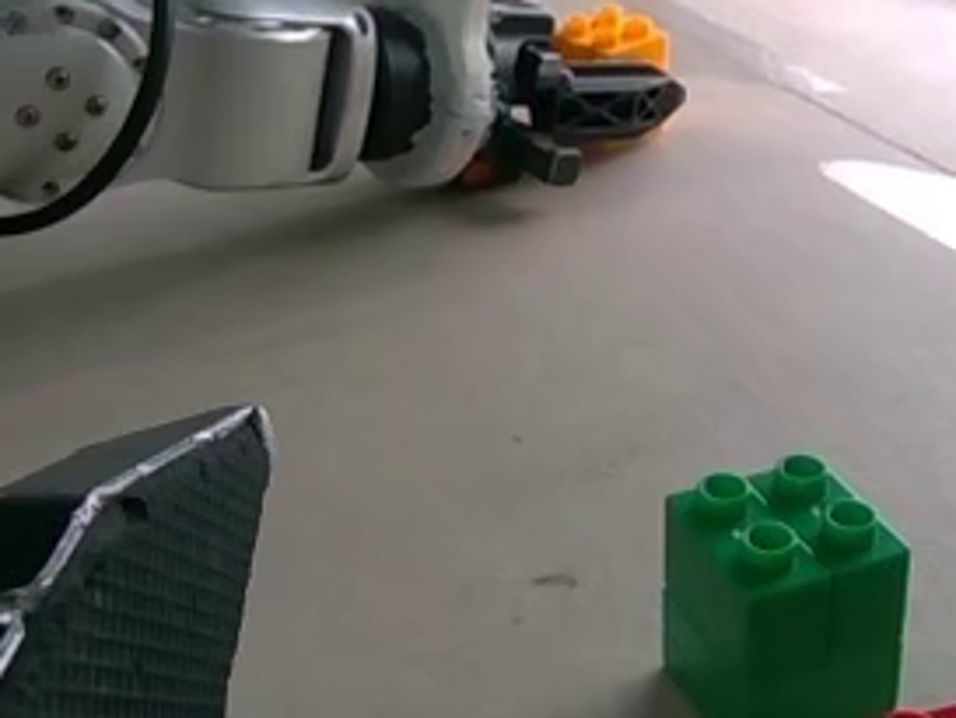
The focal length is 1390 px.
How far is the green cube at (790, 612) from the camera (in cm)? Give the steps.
Actual span ~ 4.1 cm
Endpoints: (667, 612), (901, 612)
Span in pixels = 901 - 667 = 234 px
Distance = focal length * actual span / span in pixels = 1390 * 4.1 / 234 = 24.4 cm
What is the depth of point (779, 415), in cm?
33.6
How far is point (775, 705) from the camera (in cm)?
22.8
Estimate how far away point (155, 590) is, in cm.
8.0
